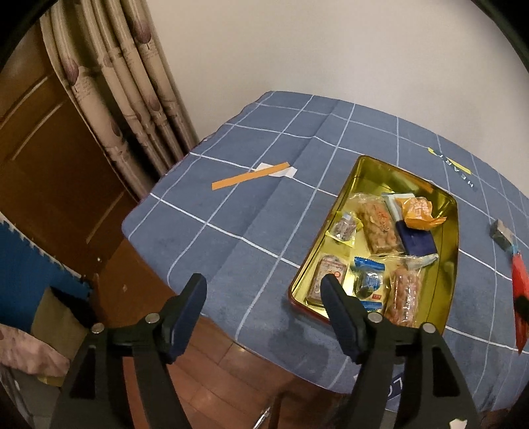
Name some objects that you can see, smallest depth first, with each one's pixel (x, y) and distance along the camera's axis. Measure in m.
clear plastic snack package: [406, 280], 0.184 m
clear plastic snack package: [370, 286], 0.192 m
yellow snack packet: [416, 212], 0.207 m
clear plastic snack package: [328, 264], 0.212 m
clear plastic snack package: [382, 237], 0.224 m
clear plastic snack package: [344, 230], 0.233 m
orange strip: [247, 176], 0.340 m

